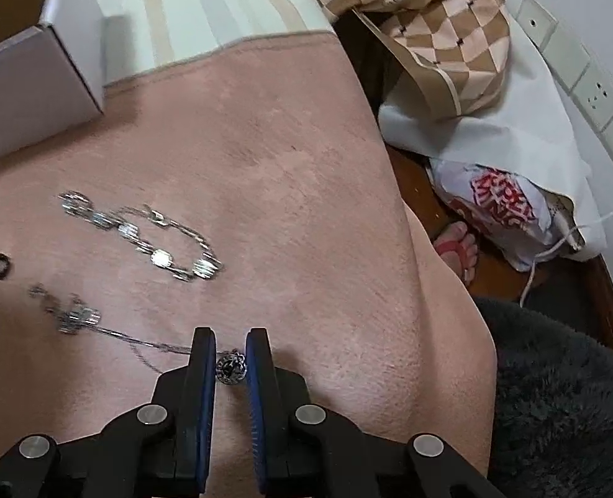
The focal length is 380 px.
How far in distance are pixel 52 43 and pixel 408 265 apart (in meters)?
0.188

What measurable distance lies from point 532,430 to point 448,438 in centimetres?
4.2

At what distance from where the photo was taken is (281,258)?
0.157 m

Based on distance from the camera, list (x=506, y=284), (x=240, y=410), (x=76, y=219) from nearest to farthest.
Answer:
1. (x=240, y=410)
2. (x=76, y=219)
3. (x=506, y=284)

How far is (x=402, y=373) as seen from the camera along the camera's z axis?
0.463 feet

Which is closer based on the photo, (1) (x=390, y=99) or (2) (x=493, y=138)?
(2) (x=493, y=138)

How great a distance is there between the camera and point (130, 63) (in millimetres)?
200

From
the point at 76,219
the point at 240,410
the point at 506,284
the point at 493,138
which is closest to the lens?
the point at 240,410

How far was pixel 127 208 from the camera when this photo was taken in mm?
162

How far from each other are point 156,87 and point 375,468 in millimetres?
208

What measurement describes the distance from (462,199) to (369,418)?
19.79 inches

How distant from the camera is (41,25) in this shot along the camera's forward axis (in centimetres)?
11.7

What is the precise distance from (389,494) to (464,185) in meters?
0.564

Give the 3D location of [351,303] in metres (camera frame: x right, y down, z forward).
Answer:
(0.018, 0.021, 0.152)

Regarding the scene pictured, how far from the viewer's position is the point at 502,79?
1.785 feet

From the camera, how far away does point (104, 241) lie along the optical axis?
156mm

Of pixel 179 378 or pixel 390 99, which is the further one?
pixel 390 99

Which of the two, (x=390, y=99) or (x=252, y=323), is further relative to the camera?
(x=390, y=99)

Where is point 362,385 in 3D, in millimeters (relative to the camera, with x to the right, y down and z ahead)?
(23, 51, 139)

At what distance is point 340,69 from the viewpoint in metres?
0.202

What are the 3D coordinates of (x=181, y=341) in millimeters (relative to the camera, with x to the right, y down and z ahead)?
(-49, 37, 142)

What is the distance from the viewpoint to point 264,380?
91 mm

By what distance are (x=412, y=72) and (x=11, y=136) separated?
0.488m
